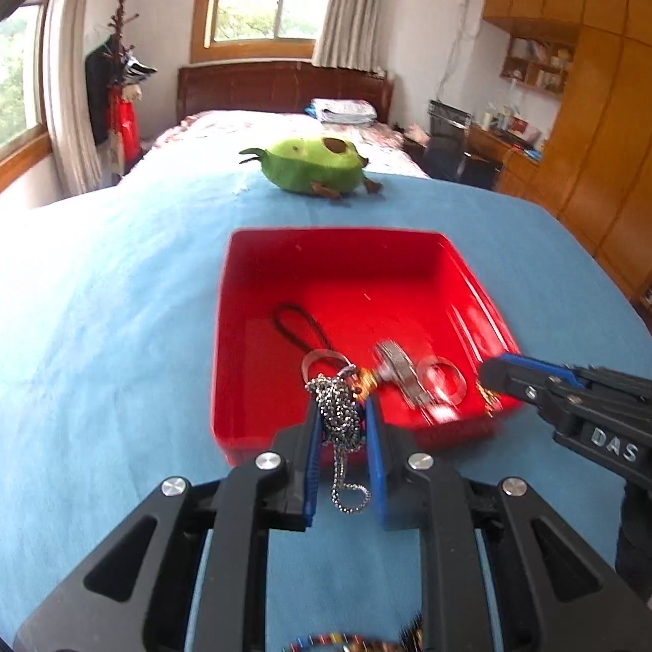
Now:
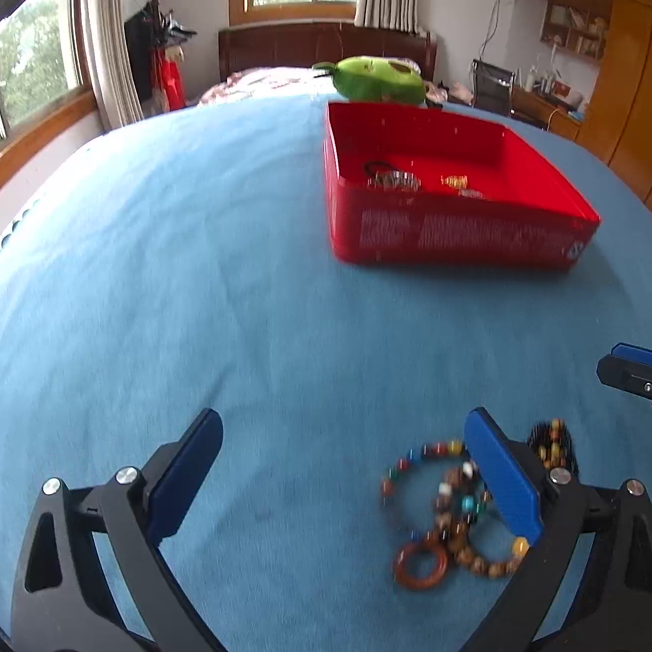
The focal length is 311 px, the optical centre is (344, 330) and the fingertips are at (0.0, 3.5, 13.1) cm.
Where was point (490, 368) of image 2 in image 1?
[377, 573]
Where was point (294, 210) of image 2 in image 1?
[195, 391]
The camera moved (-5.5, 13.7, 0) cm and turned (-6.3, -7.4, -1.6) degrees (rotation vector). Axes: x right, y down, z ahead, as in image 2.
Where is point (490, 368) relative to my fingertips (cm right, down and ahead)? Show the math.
In image 1: (377, 573)
Lens distortion: too large to triangulate
Depth by eye ≈ 19.3 cm
Right of the camera ≈ 9.9 cm
Down from the camera ≈ 2.6 cm
From the fingertips = (right, down, depth) − fingertips = (9.9, 2.6, 19.3) − (0.0, 3.5, 13.1) = (9.9, -0.9, 6.2) cm
Between the fingers? no
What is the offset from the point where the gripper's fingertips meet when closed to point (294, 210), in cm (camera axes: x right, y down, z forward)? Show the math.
In image 1: (195, 391)
Lens distortion: too large to triangulate
Depth by eye ≈ 27.2 cm
Right of the camera ≈ -4.6 cm
Down from the camera ≈ -11.2 cm
From the fingertips = (right, down, depth) − fingertips = (-4.6, -11.2, 27.2) − (0.0, 3.5, 13.1) = (-4.6, -14.7, 14.1) cm
Between the fingers? no
